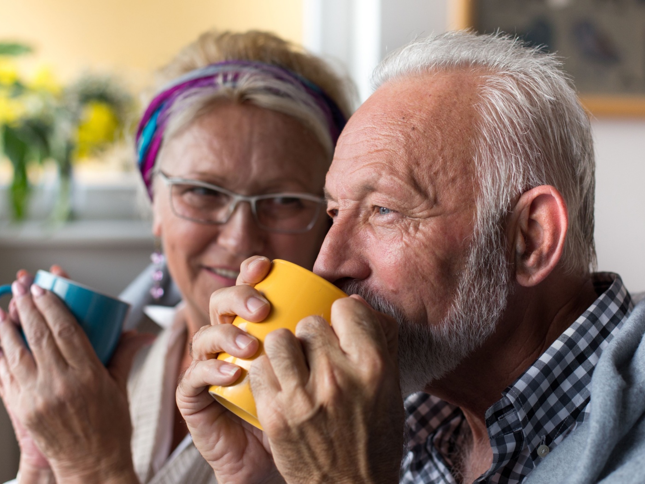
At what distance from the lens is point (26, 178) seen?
2.12 m

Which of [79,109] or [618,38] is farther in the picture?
[79,109]

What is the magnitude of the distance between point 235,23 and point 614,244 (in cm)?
159

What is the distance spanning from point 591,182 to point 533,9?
3.48ft

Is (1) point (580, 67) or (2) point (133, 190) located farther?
(2) point (133, 190)

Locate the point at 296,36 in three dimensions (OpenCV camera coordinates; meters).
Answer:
(-0.10, -0.79, 2.37)

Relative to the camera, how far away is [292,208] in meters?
1.25

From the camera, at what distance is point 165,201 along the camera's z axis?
1.29m

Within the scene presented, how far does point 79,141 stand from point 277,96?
4.07 feet

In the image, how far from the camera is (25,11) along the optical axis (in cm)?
228

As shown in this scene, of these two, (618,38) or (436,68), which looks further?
(618,38)

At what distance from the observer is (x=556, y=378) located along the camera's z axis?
2.63 feet

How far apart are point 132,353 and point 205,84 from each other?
21.9 inches

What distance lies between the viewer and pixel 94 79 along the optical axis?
7.33ft

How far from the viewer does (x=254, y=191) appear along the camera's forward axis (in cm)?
121

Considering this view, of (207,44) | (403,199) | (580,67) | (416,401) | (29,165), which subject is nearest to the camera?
(403,199)

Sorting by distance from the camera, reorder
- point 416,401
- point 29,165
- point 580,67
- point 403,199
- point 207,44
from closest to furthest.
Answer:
point 403,199 < point 416,401 < point 207,44 < point 580,67 < point 29,165

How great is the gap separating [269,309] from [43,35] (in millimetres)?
2068

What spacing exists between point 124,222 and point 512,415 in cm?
184

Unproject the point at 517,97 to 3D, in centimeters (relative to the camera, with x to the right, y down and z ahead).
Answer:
(26, -19, 80)

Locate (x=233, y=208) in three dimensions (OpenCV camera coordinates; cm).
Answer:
(-18, -7, 122)

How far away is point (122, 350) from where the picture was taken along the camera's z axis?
3.85ft

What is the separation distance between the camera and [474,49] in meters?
0.87
